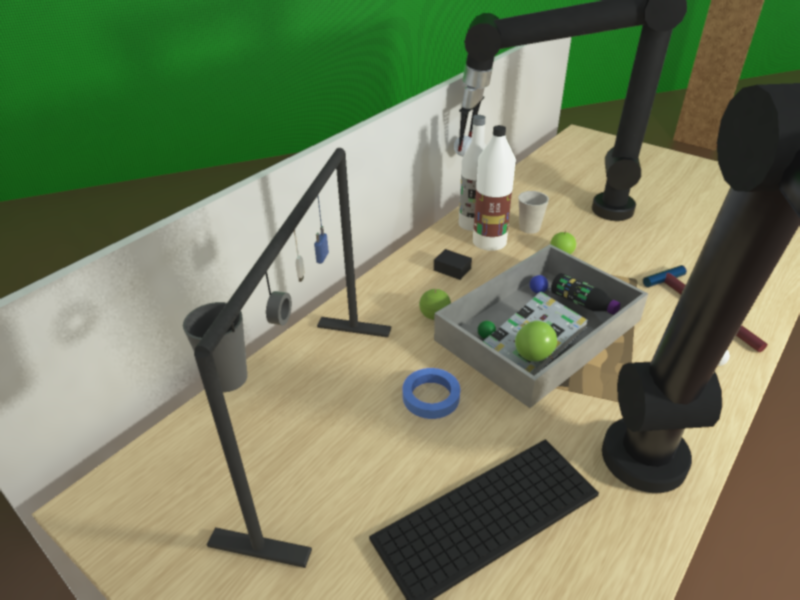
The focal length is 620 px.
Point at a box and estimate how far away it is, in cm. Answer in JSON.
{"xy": [452, 264], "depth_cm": 148.6}
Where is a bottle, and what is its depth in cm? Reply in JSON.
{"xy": [583, 294], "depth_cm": 134.4}
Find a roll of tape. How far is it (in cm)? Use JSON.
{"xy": [278, 308], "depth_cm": 85.9}
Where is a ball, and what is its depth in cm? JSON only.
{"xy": [486, 329], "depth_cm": 129.4}
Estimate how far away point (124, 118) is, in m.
3.038
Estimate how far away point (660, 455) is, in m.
1.005
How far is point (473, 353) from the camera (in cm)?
123.4
